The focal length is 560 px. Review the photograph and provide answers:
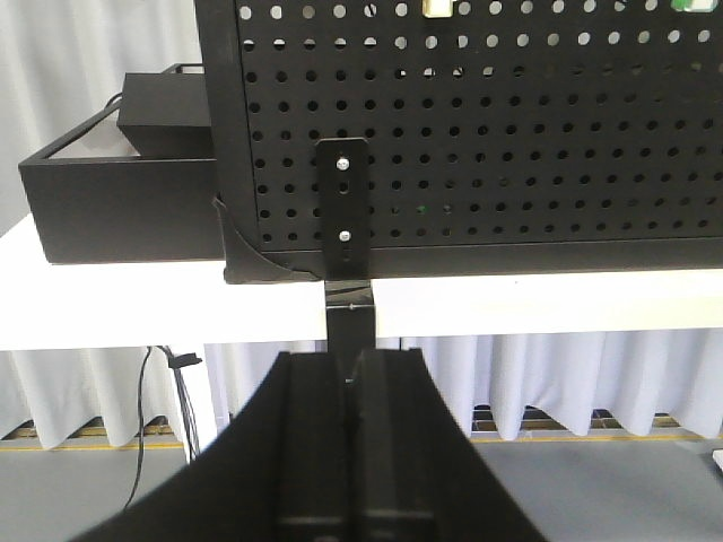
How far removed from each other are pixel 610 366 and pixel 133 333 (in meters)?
1.240

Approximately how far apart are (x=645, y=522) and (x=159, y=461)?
1.078 m

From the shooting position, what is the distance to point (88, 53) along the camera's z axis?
3.342 ft

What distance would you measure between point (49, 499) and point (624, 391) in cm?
133.4

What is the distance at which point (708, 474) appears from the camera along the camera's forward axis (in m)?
1.273

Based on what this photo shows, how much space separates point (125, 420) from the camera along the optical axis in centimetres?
132.1

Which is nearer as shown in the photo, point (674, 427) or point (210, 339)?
point (210, 339)

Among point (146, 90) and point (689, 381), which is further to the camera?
point (689, 381)

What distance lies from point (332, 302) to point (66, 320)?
0.539ft

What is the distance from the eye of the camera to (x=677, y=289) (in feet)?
1.159

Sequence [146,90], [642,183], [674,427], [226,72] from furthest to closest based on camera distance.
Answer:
[674,427], [146,90], [642,183], [226,72]

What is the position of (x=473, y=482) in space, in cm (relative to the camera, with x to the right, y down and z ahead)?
(1.6, 3.0, 7.1)

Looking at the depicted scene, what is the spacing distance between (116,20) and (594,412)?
1364mm

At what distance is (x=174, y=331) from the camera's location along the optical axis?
34.6 cm

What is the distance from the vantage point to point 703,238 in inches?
13.98

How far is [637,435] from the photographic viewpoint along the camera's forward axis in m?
1.360

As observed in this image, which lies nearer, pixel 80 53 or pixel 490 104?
pixel 490 104

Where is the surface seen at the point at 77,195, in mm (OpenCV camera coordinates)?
(-176, -33, 365)

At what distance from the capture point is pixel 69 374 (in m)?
1.311

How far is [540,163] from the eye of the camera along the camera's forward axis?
32.7cm

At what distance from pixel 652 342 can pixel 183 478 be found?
1.378 metres

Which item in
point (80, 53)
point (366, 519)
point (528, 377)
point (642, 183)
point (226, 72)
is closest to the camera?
point (366, 519)

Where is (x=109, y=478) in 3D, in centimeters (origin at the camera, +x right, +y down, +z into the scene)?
(-54.2, 52.5, 127.7)
